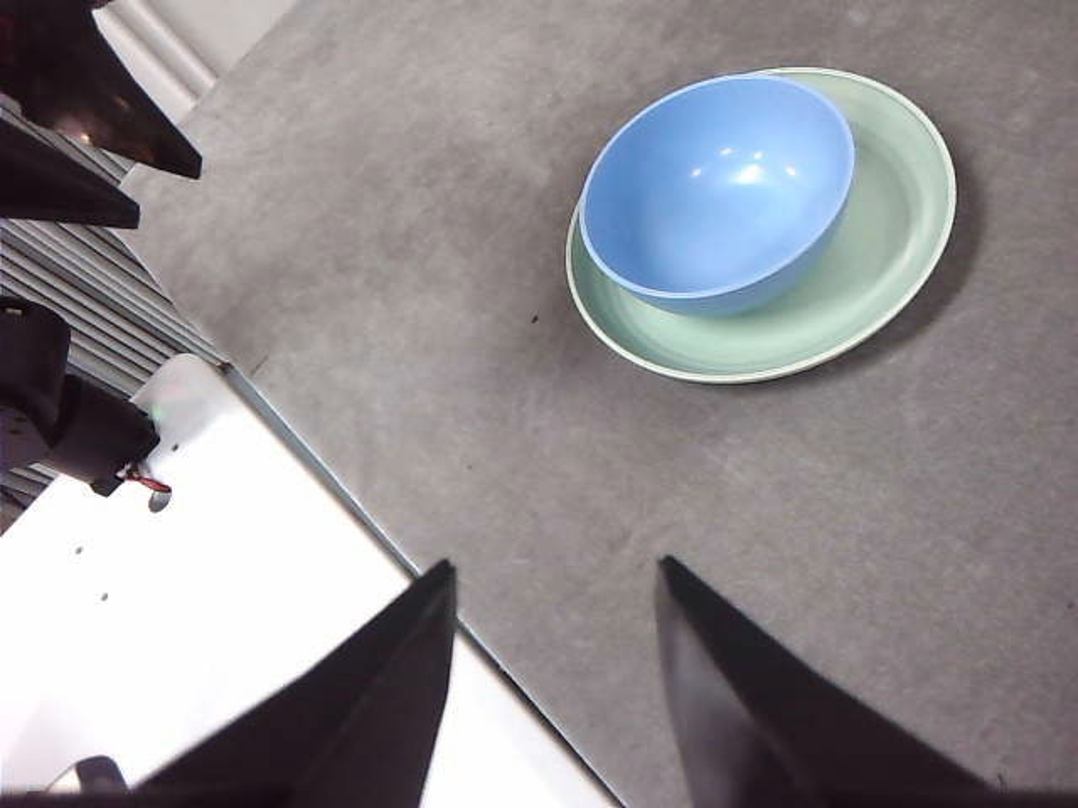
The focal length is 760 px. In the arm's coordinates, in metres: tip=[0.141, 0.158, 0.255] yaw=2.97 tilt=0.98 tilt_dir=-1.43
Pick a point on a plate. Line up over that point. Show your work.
Plate: pixel (885, 251)
Where the gripper would land: (791, 753)
Gap right in the picture ≈ 0.082 m
Gap up in the picture ≈ 0.224 m
Picture right, in the arm's axes = (cos(yaw), sin(yaw)) = (cos(2.97), sin(2.97)) = (-0.985, 0.171)
Picture up, in the arm's axes = (-sin(yaw), cos(yaw)) = (-0.171, -0.985)
Move = gap right · picture right + gap up · picture up = 0.082 · (-0.985, 0.171) + 0.224 · (-0.171, -0.985) = (-0.119, -0.207) m
New position = tip + move = (0.141, 0.158) + (-0.119, -0.207) = (0.022, -0.049) m
Distance to move = √((-0.119)² + (-0.207)²) = 0.239 m
Lined up already (within 0.02 m)? 0.239 ≥ 0.02, so no
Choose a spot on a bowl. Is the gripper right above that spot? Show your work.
Bowl: pixel (713, 201)
Where the gripper would land: (791, 753)
Gap right in the picture ≈ 0.004 m
Gap up in the picture ≈ 0.281 m
Picture right, in the arm's axes = (cos(yaw), sin(yaw)) = (cos(2.97), sin(2.97)) = (-0.985, 0.171)
Picture up, in the arm's axes = (-sin(yaw), cos(yaw)) = (-0.171, -0.985)
Move = gap right · picture right + gap up · picture up = 0.004 · (-0.985, 0.171) + 0.281 · (-0.171, -0.985) = (-0.052, -0.276) m
New position = tip + move = (0.141, 0.158) + (-0.052, -0.276) = (0.089, -0.118) m
Distance to move = √((-0.052)² + (-0.276)²) = 0.281 m
Lined up (within 0.02 m)? 0.281 ≥ 0.02, so no
